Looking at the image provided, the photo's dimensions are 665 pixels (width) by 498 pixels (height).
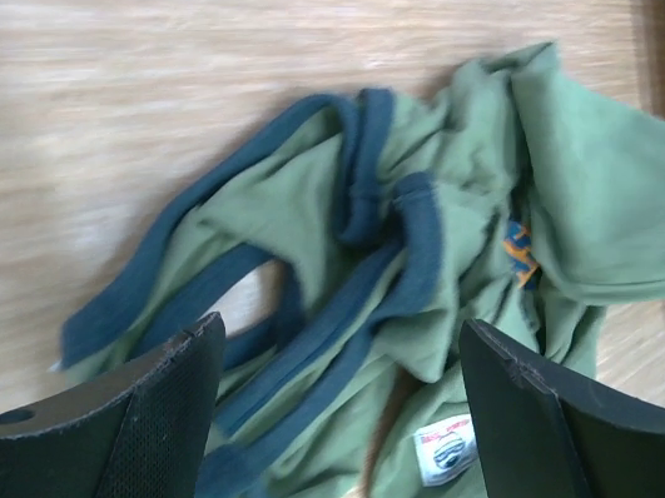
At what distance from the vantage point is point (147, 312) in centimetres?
19.7

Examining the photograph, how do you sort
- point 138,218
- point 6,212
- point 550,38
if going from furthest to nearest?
point 550,38 → point 138,218 → point 6,212

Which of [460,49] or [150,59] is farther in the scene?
[460,49]

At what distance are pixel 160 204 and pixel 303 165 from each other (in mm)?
66

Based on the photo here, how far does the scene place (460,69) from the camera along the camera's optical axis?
291 millimetres

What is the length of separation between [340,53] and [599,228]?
0.575 ft

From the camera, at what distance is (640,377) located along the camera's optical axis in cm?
41.9

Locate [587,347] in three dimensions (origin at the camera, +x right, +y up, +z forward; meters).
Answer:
(0.162, -0.062, 0.300)

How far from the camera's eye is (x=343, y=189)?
0.24 m

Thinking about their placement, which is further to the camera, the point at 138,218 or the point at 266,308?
the point at 266,308

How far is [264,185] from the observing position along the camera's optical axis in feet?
0.74

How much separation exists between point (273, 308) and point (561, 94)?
7.33 inches

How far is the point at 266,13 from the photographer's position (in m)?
0.24

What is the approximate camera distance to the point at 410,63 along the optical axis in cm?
28.2

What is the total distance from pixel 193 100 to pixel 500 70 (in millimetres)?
176

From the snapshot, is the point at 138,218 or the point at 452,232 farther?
the point at 452,232

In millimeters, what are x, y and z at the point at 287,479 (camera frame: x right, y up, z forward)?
(-22, -112, 235)

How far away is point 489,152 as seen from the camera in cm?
26.9

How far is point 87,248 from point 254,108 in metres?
0.10

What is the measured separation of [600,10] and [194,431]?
1.383 ft

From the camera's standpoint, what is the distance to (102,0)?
203mm

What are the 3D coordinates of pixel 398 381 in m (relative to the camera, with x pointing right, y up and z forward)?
(0.038, -0.075, 0.275)

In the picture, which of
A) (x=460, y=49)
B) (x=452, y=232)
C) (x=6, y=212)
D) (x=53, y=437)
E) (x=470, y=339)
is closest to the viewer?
(x=53, y=437)
